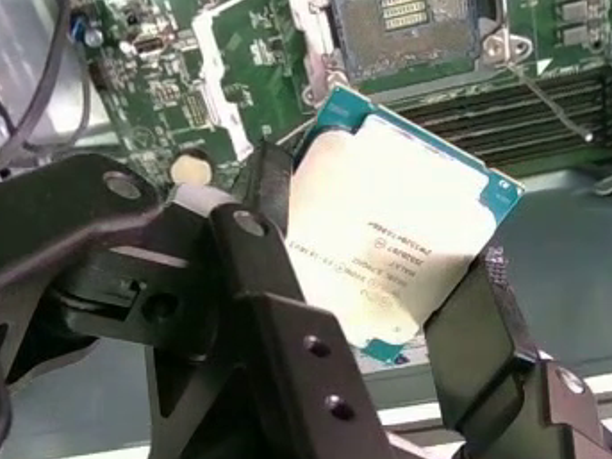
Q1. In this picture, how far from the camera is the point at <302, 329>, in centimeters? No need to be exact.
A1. 9

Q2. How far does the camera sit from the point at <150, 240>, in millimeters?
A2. 106

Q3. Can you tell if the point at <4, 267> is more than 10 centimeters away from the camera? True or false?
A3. False

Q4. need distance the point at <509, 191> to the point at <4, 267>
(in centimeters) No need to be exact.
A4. 10

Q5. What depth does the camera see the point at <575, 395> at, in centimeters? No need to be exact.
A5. 11

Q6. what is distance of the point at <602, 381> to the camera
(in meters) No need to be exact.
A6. 0.22

